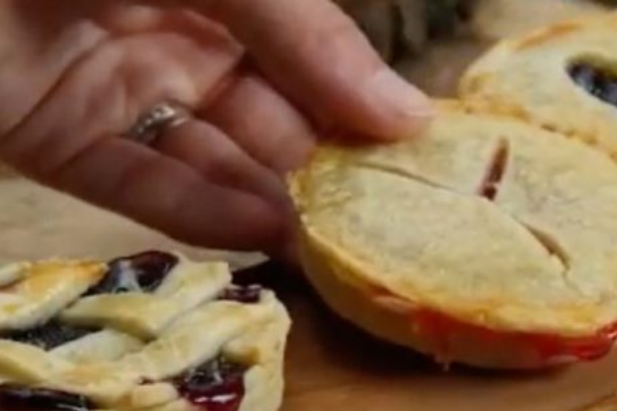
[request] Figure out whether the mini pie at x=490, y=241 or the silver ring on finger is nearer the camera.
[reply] The mini pie
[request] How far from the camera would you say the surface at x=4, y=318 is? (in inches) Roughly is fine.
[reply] 25 inches
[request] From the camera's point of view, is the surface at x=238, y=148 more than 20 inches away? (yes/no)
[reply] Yes
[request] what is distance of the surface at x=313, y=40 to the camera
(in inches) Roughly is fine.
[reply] 28 inches
